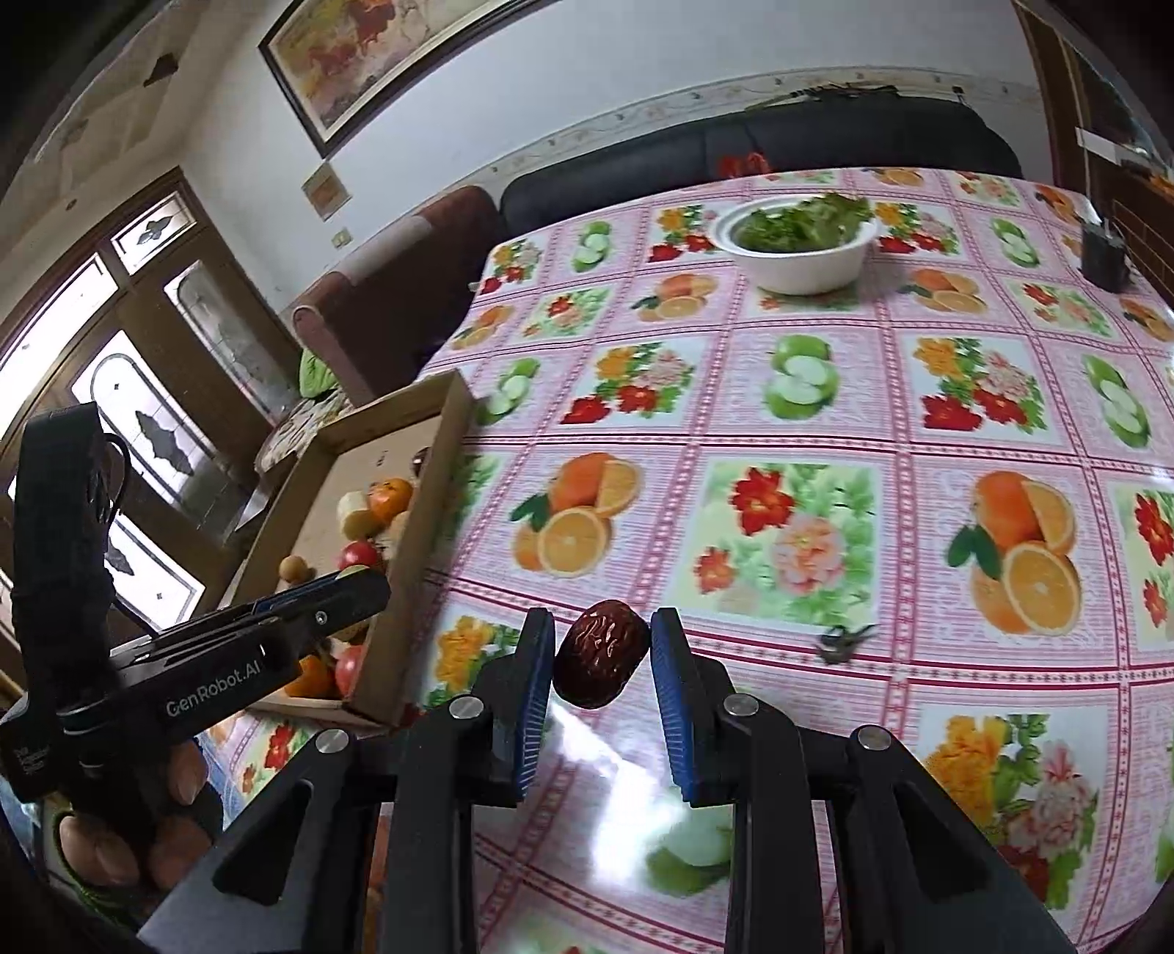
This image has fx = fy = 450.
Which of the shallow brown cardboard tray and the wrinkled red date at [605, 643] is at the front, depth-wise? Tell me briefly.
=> The wrinkled red date is in front.
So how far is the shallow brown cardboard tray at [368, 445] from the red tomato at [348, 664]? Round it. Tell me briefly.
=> Close to 11 in.
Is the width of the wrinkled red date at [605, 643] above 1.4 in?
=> No.
